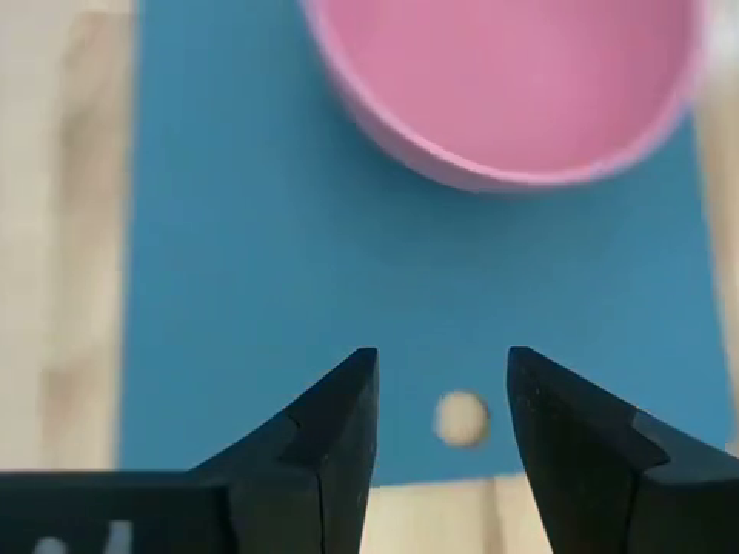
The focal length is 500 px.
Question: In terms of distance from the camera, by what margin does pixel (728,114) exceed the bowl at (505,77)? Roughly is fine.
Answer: roughly 44 mm

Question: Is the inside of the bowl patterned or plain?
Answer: Plain, with no visible pattern

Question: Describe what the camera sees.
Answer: A pink bowl and a small round tan object are on a blue mat, which lies on a light wooden surface. Two dark gripper fingers reach in from the bottom of the view, with the tan object between them in the picture.

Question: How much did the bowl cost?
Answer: The photo doesn't show what the bowl cost.

